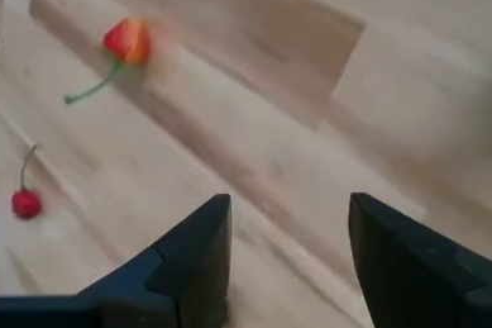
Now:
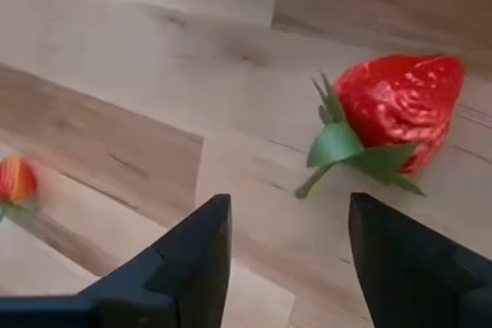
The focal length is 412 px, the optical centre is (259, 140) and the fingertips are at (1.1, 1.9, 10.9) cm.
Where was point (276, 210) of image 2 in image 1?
[434, 115]
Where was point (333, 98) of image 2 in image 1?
out of view
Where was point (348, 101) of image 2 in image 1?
out of view
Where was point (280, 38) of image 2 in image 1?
out of view
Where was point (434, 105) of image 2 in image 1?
out of view
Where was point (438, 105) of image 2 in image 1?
out of view
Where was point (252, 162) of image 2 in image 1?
[420, 58]
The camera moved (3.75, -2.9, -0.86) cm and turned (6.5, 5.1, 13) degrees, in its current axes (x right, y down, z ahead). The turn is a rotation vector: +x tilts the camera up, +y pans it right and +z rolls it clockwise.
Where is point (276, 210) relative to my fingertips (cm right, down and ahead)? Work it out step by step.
In image 1: (434, 115)
Lens distortion: small
Corrected for the turn = (434, 115) rotated by (-6.5, -5.1, -13) degrees = (387, 128)
Parallax in x = 387 − 276 = 111 px
Pixels from centre = 387 − 259 = 128 px
Depth = (focal length × move right − pixels from centre × move ahead) / parallax = (412 × 3.75 − 128 × (-0.86)) / 111 = (1545 − (-110.08)) / 111 = 1655.08 / 111 = 14.9 cm
Right of the camera = (x − centre x) × depth / focal length = (276 − 259) × 14.9 / 412 = 0.6 cm
Down from the camera = (y − centre y) × depth / focal length = (210 − 140) × 14.9 / 412 = 2.5 cm
Offset = (right, down, depth) − fingertips = (0.6, 2.5, 14.9) − (1.1, 1.9, 10.9) = (-0.5, 0.6, 4.0) cm
If I closed now, would that point be between the fingertips? no
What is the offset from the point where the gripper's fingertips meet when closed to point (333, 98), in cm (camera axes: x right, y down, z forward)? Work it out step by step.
In image 1: out of view, so can't triangulate
Estimated depth ≈ 10.4 cm
Right of the camera = (x − centre x) × depth / focal length = (333 − 259) × 10.4 / 412 = 1.9 cm
Down from the camera = (y − centre y) × depth / focal length = (98 − 140) × 10.4 / 412 = -1.1 cm
Offset = (right, down, depth) − fingertips = (1.9, -1.1, 10.4) − (1.1, 1.9, 10.9) = (0.8, -3.0, -0.5) cm
If I closed now, would that point be between the fingertips? no
